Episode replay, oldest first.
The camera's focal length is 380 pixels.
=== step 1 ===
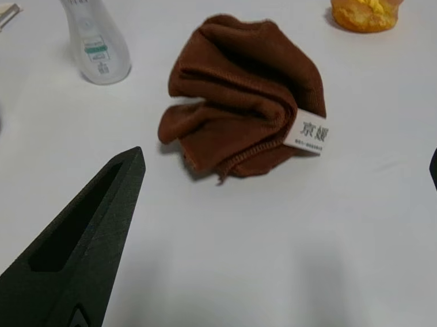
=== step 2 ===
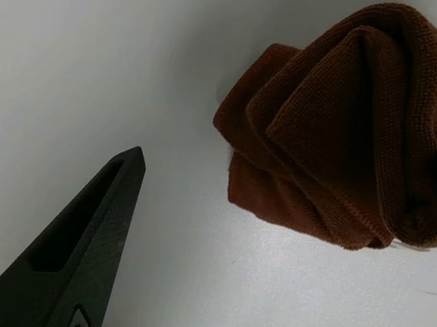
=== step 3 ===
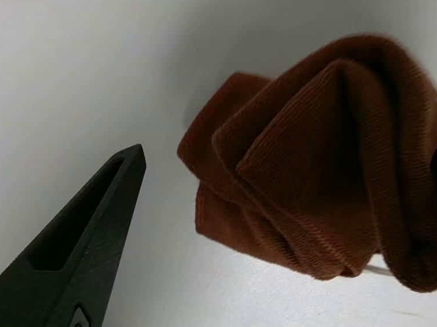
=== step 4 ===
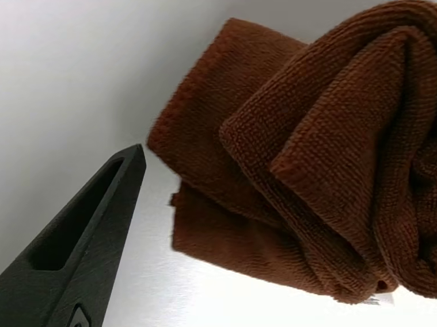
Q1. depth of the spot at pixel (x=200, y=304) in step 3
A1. 23.3 cm

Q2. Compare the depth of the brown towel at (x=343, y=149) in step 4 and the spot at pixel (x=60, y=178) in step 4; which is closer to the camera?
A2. the brown towel at (x=343, y=149) in step 4

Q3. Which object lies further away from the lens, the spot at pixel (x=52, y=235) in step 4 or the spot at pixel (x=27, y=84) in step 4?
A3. the spot at pixel (x=27, y=84) in step 4

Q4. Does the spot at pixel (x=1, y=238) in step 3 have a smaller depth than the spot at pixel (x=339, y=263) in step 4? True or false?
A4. false

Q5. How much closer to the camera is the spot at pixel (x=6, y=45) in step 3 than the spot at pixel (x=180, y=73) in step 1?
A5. 4.9 cm

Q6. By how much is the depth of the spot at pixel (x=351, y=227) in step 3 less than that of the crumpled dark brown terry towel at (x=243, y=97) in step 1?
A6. 11.2 cm

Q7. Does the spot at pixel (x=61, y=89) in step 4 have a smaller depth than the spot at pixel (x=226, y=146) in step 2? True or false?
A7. true

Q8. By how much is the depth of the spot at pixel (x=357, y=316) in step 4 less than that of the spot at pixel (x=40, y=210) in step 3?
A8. 4.6 cm

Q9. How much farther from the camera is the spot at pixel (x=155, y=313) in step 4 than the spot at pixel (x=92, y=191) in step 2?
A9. 7.7 cm

